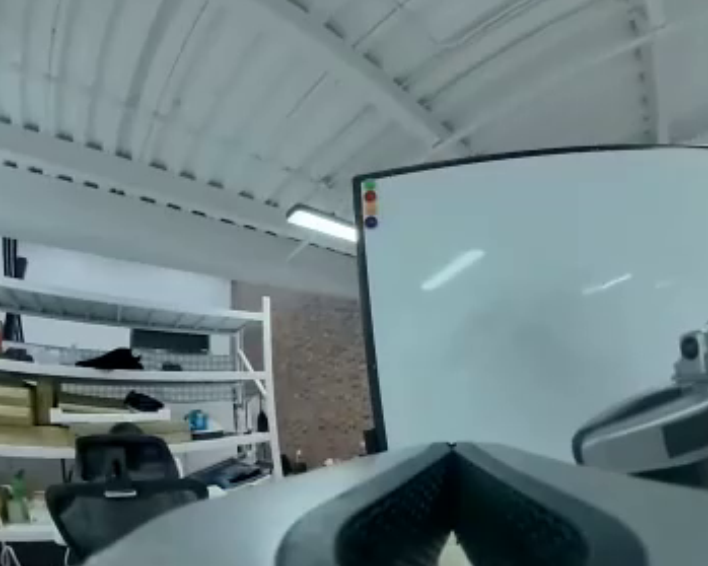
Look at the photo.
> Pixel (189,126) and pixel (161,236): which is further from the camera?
Pixel (161,236)
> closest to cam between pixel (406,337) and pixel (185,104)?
Pixel (406,337)
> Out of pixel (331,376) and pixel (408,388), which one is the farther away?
Pixel (331,376)
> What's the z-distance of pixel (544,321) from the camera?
0.51 m
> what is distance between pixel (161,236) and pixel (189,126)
1.07 m
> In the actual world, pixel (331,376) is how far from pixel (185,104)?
3.66 m
